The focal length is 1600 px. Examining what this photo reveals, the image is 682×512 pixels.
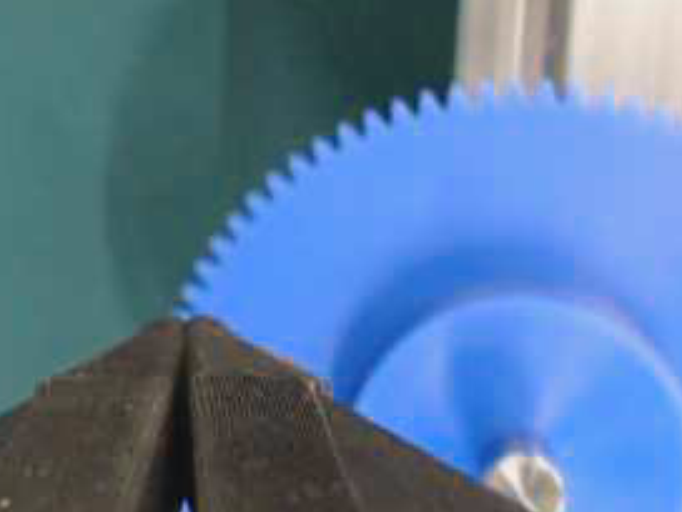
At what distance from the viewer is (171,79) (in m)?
0.255

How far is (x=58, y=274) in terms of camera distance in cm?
25.6

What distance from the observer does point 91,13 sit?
9.95 inches

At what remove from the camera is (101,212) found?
0.839ft

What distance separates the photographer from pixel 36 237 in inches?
10.05

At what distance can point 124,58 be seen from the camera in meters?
0.254

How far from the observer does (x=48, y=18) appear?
0.253 m

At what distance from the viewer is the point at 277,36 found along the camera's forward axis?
25.5 cm

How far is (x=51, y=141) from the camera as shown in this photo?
25.4 centimetres
